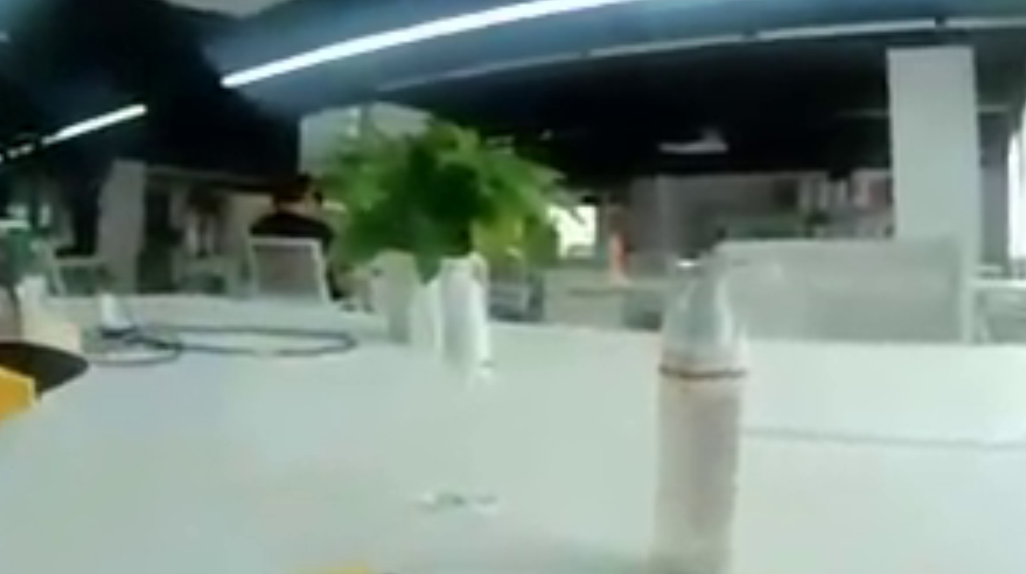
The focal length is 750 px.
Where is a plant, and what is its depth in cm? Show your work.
Pixel: (446, 190)
Edge pixels: (340, 209), (559, 185)
Span in the image = √((559 - 340)² + (209 - 185)²) = 220 px
Real span ≈ 30.8 cm
Depth = focal length × real span / span in the image = 750 × 30.8 / 220 = 105.0 cm
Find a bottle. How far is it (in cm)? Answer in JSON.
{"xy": [702, 348], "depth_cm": 27.3}
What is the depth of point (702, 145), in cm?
526.8
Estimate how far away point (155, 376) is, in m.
0.66
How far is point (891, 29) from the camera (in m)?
4.77
